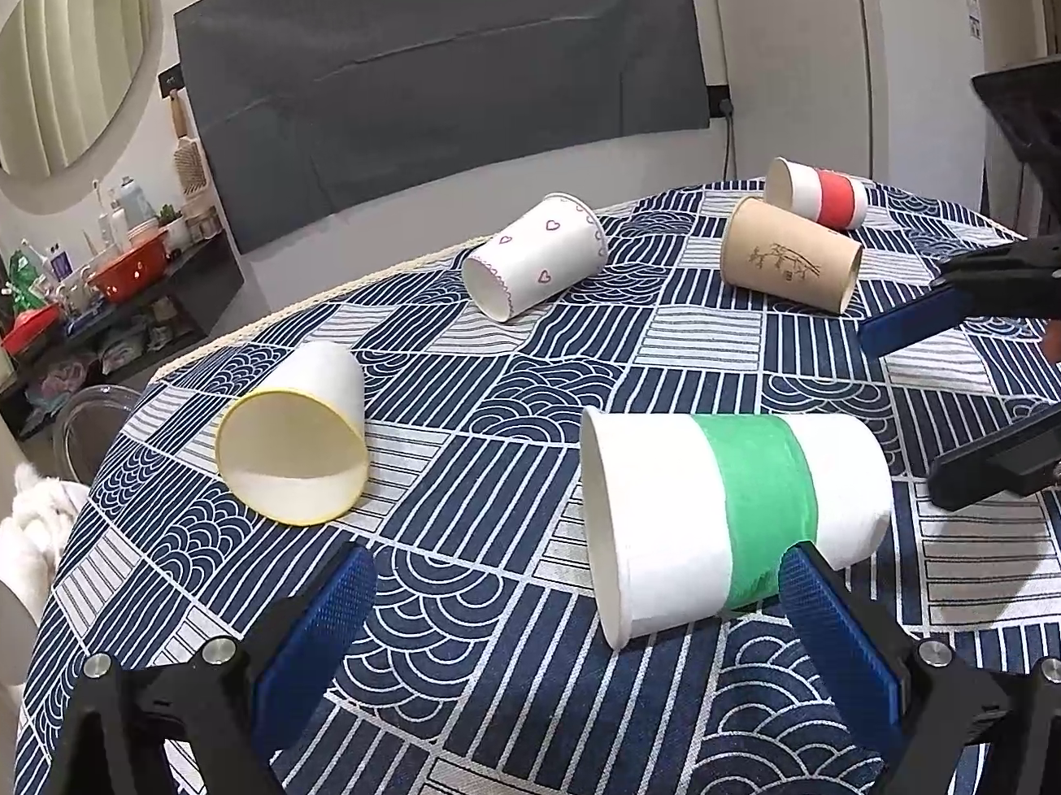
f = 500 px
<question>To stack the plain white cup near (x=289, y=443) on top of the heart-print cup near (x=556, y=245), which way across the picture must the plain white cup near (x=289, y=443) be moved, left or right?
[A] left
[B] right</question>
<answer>[B] right</answer>
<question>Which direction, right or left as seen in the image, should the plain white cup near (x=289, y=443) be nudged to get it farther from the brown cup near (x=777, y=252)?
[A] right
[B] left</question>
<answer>[B] left</answer>
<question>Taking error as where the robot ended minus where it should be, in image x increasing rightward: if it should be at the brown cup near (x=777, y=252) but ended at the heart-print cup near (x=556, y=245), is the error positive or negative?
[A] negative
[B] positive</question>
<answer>[A] negative</answer>
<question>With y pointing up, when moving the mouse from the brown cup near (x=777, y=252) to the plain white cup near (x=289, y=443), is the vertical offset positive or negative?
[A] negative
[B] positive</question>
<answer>[A] negative</answer>
